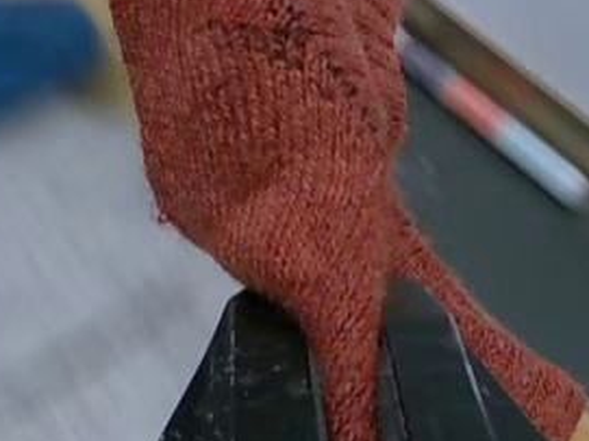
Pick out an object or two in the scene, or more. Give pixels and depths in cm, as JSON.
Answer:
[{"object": "crumpled rust-red fabric sock", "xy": [270, 57], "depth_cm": 8.6}]

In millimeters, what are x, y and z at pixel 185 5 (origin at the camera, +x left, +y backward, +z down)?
(12, -91, -23)

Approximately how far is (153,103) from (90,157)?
15.9 cm

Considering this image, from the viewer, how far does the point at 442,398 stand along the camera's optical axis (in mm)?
67

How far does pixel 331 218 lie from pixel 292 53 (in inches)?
0.72

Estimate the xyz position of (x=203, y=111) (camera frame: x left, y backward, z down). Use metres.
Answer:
(0.010, -0.088, -0.011)

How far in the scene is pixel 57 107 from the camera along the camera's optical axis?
0.842ft

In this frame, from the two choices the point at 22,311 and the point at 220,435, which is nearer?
the point at 220,435

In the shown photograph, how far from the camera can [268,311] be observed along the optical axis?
78 millimetres

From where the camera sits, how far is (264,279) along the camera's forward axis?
0.077 meters

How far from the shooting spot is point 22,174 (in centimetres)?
24.1

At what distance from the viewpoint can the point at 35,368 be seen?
207 mm

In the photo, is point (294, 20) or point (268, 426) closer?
point (268, 426)

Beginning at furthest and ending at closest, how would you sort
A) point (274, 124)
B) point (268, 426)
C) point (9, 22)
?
point (9, 22) > point (274, 124) > point (268, 426)

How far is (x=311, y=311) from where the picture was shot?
0.073 m

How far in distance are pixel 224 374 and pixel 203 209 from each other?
0.078 ft

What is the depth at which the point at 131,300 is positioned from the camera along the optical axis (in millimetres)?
221

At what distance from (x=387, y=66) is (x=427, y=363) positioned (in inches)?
1.69
